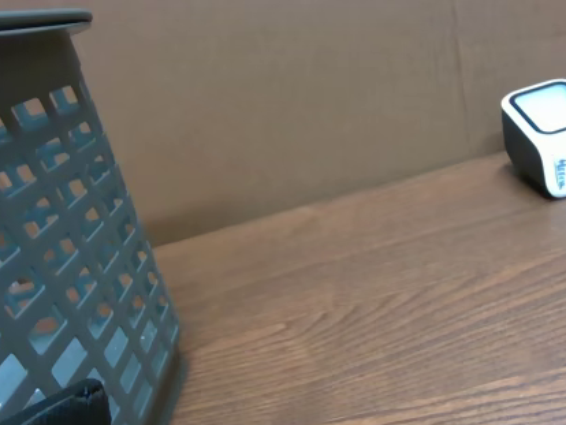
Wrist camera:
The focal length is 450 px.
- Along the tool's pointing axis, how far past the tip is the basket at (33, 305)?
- 11.0 cm.
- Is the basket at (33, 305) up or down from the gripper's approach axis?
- Down.
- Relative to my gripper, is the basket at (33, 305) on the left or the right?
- Left.
